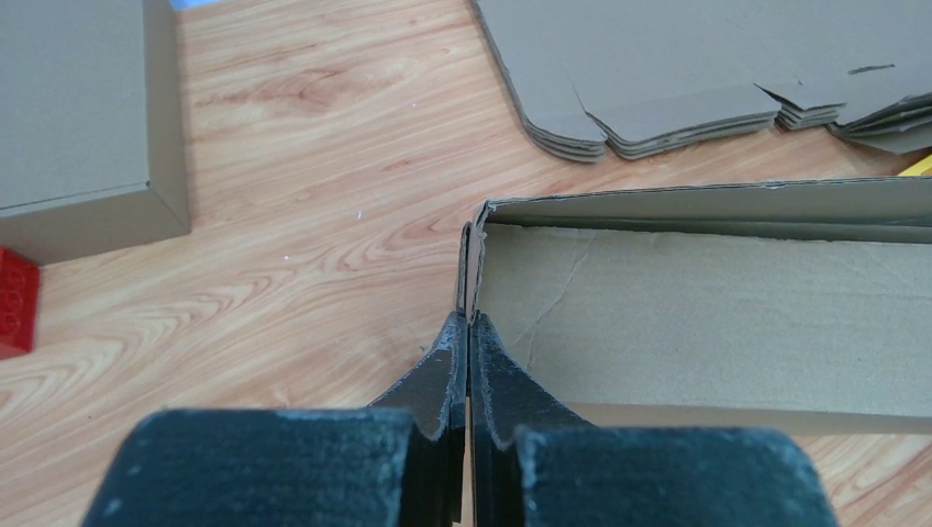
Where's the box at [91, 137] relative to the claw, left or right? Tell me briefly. Left, that's it.
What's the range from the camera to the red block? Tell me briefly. Estimated at 12.3 inches.
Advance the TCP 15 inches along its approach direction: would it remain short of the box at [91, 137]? No.
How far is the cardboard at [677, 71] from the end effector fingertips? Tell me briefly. About 16.9 inches straight-line.
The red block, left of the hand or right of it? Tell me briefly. That's left.
